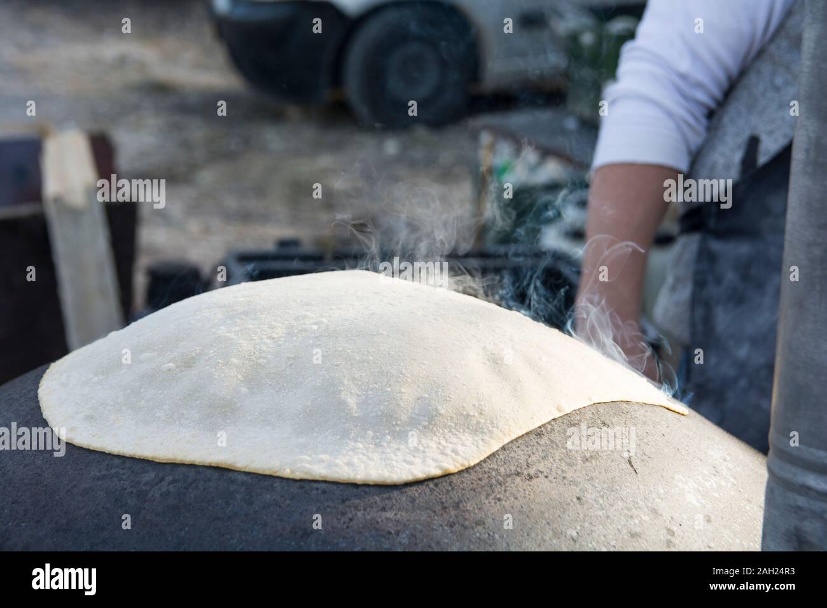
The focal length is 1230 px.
Operator: Would the wooden plank make it through a 0.03 m-wide passage? Return a boolean.
Robot: False
Operator: What's the camera depth reading for the wooden plank? (in meters)
Robot: 1.58 m
Operator: Compute the depth of the flatbread in camera coordinates. (in meters)
Robot: 0.83 m
